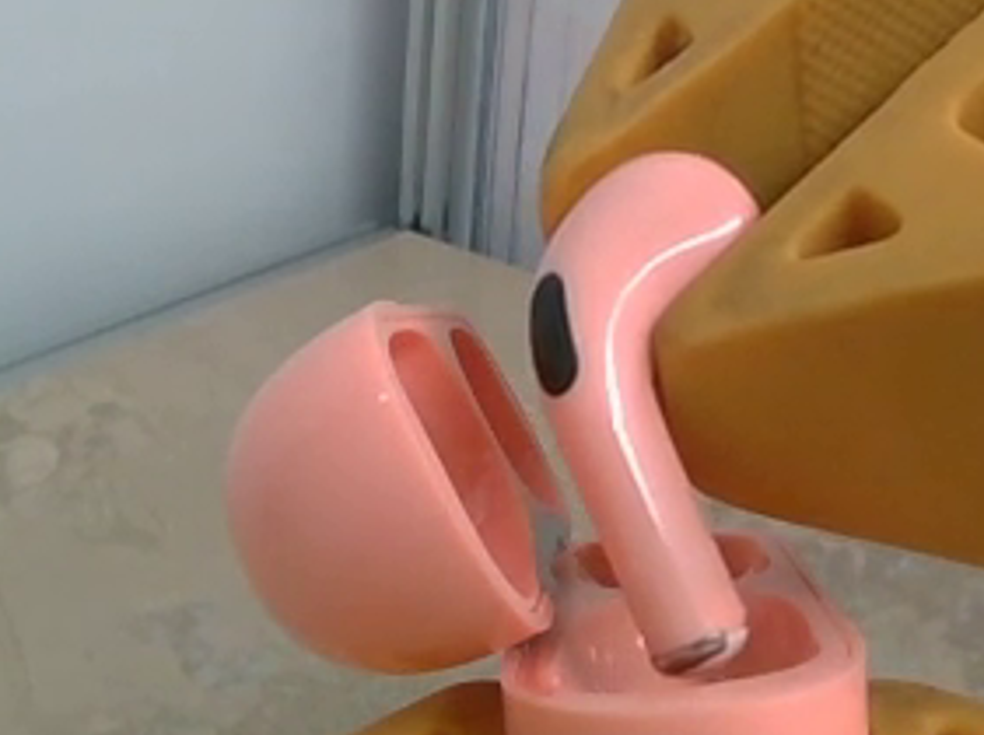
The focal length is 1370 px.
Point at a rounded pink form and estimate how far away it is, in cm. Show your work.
Position in the image: (390, 470)
Edges: (310, 345), (469, 661)
Apparent size = sqrt((469 - 310)^2 + (661 - 345)^2) = 354 px
Actual size ≈ 2.0 cm
Distance = focal length * actual size / apparent size = 1370 * 2.0 / 354 = 7.7 cm
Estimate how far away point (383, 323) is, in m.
0.079
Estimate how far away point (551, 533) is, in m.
0.087
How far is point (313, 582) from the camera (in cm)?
7.5
